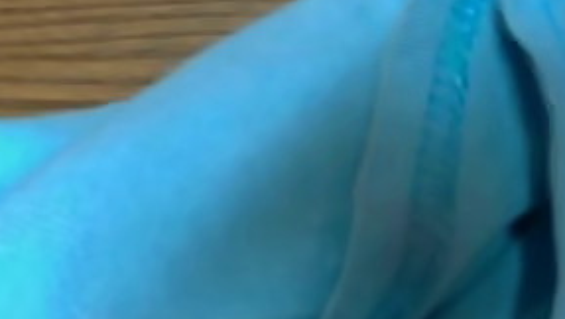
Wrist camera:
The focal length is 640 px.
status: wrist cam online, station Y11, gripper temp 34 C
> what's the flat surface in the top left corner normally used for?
putting things on or working at
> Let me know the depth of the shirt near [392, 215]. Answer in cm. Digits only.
11.7
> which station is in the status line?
The station is Y11.
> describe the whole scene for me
Light blue fabric fills most of the view, with a stitched seam running down the right side and dark folds near the right edge. A brown wood-grain surface shows in the top left corner. The image is quite blurry.
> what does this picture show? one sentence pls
A blurry close-up of a light blue piece of fabric with a visible seam, lying on a wood-grain surface.
